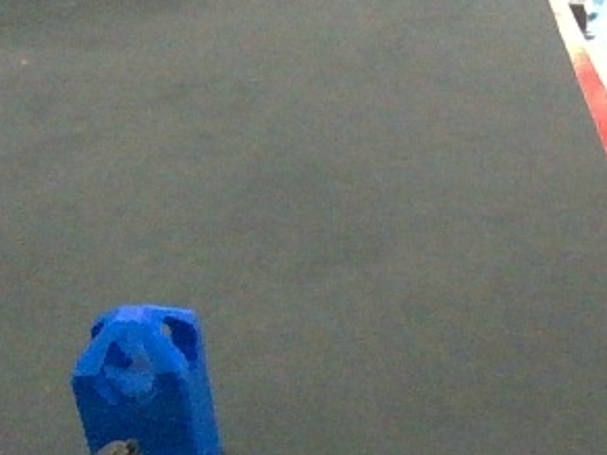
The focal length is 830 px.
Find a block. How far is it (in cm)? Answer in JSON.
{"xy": [152, 408], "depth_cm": 33.1}
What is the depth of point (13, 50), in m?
1.018
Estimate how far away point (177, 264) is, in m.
0.567
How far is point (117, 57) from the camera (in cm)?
100.5
